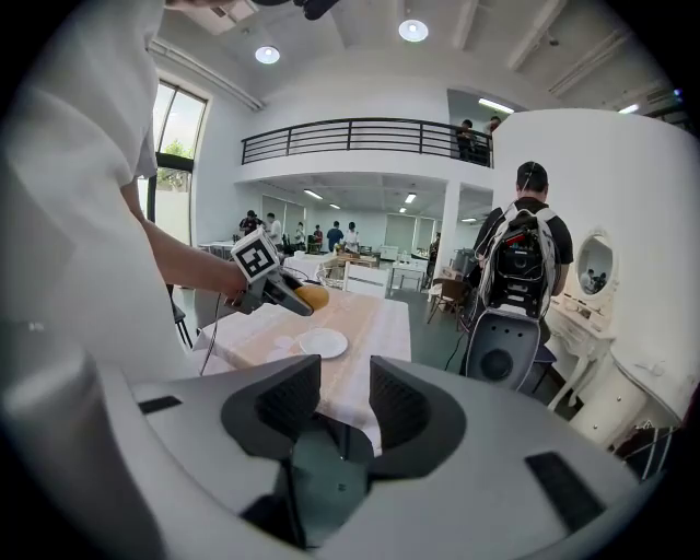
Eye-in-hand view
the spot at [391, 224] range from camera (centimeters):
564
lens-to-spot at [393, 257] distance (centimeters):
567
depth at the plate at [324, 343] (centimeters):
50
